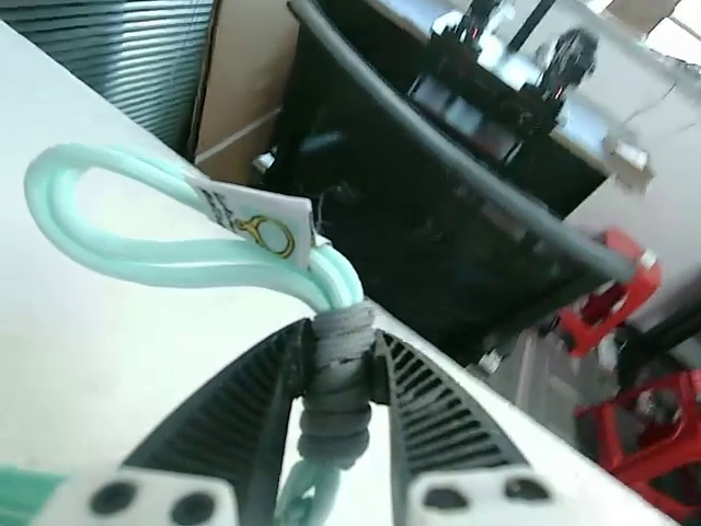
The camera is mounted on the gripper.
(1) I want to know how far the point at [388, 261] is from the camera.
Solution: 75.6 cm
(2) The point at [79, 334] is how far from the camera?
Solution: 39.1 cm
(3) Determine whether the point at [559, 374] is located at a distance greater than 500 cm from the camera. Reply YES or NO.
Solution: NO
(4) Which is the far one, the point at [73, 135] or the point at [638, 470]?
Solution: the point at [638, 470]
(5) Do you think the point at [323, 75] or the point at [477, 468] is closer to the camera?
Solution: the point at [477, 468]
